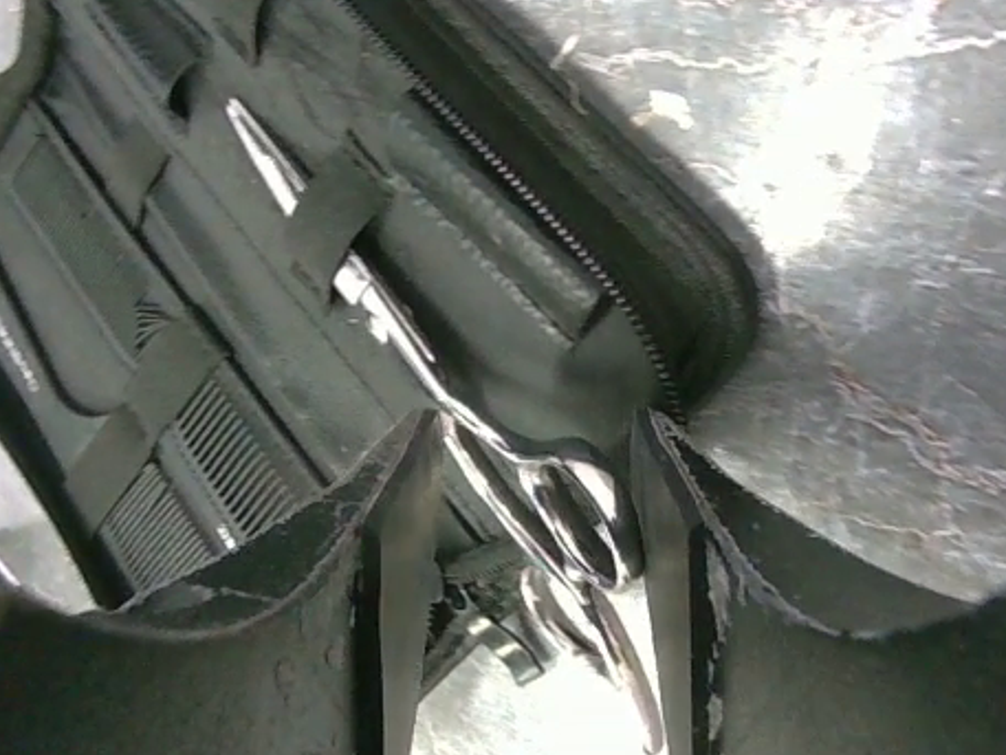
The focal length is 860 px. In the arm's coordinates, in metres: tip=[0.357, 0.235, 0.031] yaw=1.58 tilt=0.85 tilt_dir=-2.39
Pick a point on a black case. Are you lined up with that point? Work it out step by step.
Black case: pixel (137, 320)
Going straight down, the gripper lands at: (572, 415)
Offset right in the image ≈ -0.150 m
Offset up in the image ≈ -0.008 m, after correcting for the viewing angle (in raw pixels, the point is above the landing spot)
Image right, in the arm's axes = (cos(yaw), sin(yaw)) = (cos(1.58), sin(1.58)) = (-0.009, 1.000)
Image up, in the arm's axes = (-sin(yaw), cos(yaw)) = (-1.000, -0.009)
Move = offset right × image right + offset up × image up = -0.150 × (-0.009, 1.000) + (-0.008) × (-1.000, -0.009) = (0.009, -0.150) m
Goal = tip + move = (0.357, 0.235) + (0.009, -0.150) = (0.366, 0.085) m
Distance to move = √(0.009² + (-0.150)²) = 0.150 m
Lined up (within 0.02 m)? 0.150 ≥ 0.02, so no
